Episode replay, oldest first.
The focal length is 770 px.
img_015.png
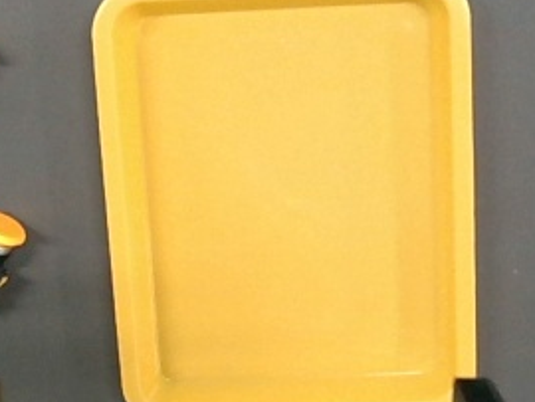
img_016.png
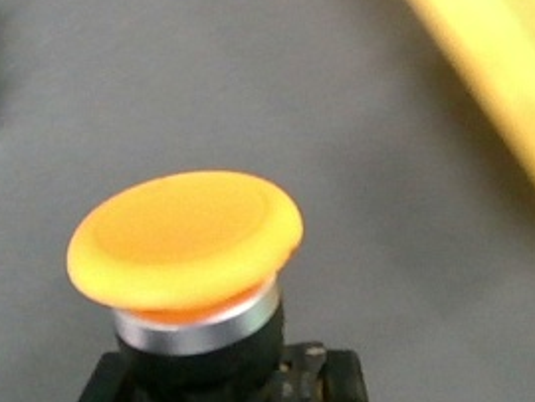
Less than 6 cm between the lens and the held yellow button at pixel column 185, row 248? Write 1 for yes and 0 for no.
0
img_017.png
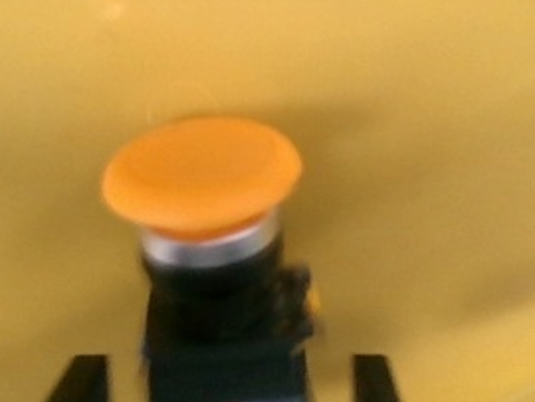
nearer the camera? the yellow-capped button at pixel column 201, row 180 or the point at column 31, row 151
the yellow-capped button at pixel column 201, row 180
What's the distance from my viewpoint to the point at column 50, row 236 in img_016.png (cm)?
25.1 cm
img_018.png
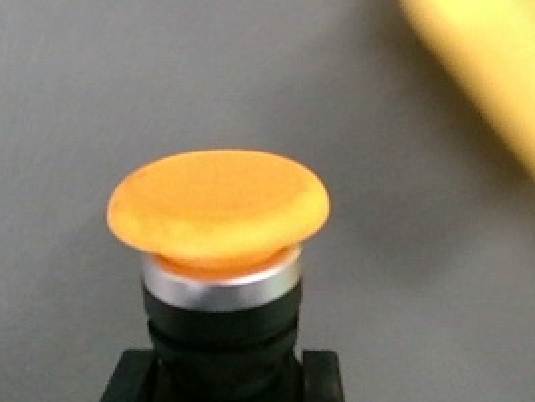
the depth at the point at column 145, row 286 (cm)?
13.9 cm
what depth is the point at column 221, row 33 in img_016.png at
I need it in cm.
22.9 cm
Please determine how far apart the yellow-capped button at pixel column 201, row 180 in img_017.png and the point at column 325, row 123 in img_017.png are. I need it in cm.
3.8 cm
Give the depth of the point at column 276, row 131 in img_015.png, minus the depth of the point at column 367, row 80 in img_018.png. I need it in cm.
35.7 cm
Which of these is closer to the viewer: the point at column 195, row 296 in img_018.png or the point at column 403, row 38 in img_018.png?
the point at column 195, row 296 in img_018.png
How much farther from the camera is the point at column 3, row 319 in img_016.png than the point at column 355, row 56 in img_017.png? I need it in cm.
9.6 cm
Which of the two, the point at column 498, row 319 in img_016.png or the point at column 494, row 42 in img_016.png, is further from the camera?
the point at column 498, row 319 in img_016.png
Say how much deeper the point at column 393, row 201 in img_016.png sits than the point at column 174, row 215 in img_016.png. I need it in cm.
11.5 cm
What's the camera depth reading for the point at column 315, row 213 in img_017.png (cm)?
18.1 cm
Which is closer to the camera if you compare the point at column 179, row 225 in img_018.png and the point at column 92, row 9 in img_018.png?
the point at column 179, row 225 in img_018.png
